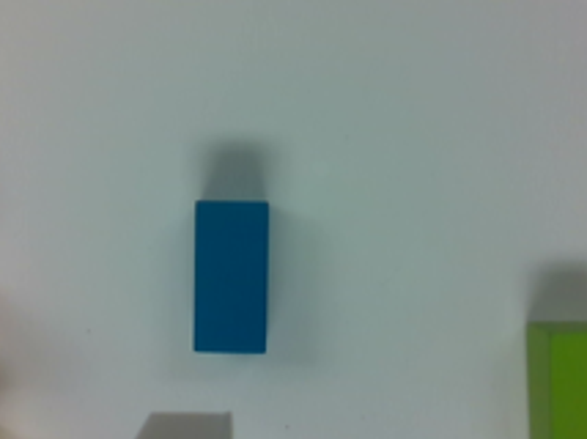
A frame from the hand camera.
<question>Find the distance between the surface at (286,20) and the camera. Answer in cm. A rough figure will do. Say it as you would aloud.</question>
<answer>Thirty-five centimetres</answer>
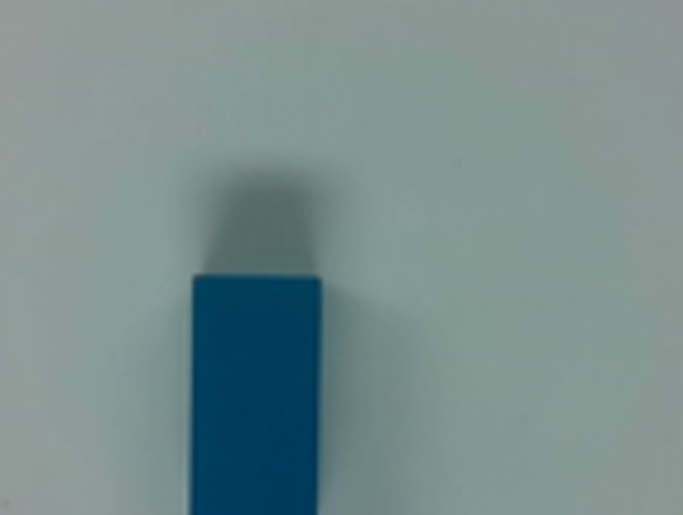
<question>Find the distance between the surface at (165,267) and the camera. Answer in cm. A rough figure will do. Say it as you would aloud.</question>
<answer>Thirty-five centimetres</answer>
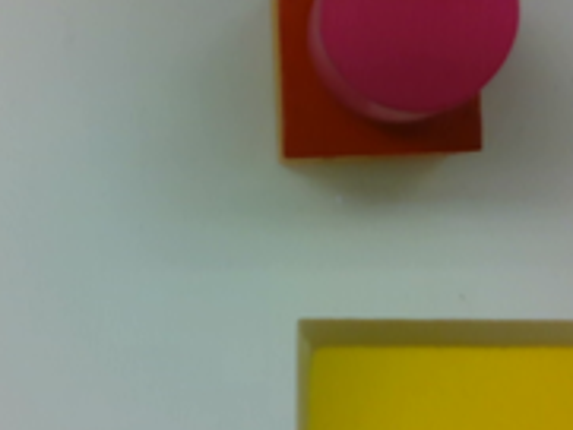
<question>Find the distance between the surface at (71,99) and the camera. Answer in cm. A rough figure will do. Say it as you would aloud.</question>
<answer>Twenty-two centimetres</answer>
